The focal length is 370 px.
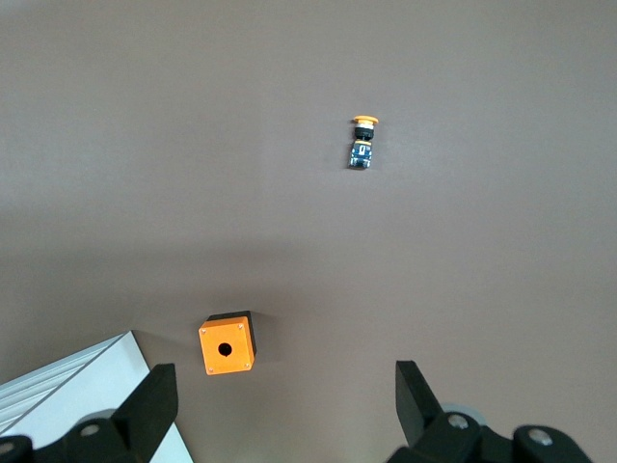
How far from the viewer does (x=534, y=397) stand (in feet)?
2.130

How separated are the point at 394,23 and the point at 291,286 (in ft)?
1.486

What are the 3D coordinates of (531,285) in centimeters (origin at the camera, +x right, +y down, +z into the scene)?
(37.3, 8.8, 62.5)

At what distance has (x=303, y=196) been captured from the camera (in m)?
0.614

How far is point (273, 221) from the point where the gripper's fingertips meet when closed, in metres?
0.465

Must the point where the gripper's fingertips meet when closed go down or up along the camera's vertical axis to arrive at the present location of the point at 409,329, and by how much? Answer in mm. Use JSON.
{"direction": "down", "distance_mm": 105}

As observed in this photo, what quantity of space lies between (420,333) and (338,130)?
36.8cm

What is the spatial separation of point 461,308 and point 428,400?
56.4 centimetres

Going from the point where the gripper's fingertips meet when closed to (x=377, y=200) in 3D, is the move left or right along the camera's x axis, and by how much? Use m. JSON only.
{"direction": "right", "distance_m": 0.120}

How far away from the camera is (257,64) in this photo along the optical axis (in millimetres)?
591

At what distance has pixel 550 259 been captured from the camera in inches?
24.41

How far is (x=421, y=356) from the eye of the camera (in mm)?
643

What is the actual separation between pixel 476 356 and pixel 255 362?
38.3 cm

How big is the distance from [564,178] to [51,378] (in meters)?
0.850

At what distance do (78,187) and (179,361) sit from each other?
340mm

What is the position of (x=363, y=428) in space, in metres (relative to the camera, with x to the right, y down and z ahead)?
(0.094, 0.348, 0.660)

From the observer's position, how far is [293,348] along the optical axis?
2.114ft

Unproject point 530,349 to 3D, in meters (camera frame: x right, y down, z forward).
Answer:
(0.380, 0.202, 0.639)

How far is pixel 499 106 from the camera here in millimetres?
593

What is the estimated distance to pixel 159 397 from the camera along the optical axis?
0.434 ft

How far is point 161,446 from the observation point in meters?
0.602

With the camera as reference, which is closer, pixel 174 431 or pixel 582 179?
pixel 582 179

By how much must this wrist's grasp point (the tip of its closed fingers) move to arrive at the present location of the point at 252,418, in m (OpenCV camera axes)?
(-0.094, 0.270, 0.497)

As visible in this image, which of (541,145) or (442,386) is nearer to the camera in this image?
(541,145)
